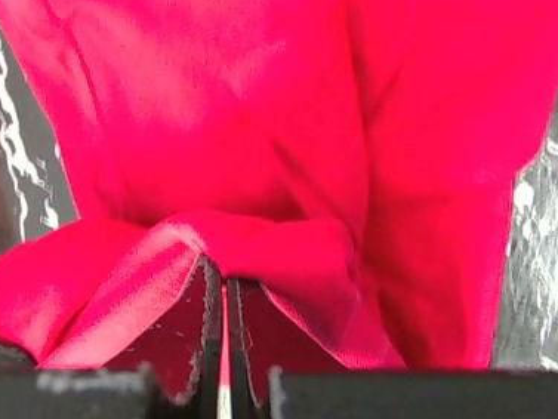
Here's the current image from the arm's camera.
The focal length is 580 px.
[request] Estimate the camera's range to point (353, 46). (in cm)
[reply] 20 cm
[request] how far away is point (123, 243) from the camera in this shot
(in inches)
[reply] 9 in
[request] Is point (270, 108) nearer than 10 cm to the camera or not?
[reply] No
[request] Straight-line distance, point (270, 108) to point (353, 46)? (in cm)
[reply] 4 cm
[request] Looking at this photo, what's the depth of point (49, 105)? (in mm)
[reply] 265 mm
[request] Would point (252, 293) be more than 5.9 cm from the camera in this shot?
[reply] Yes
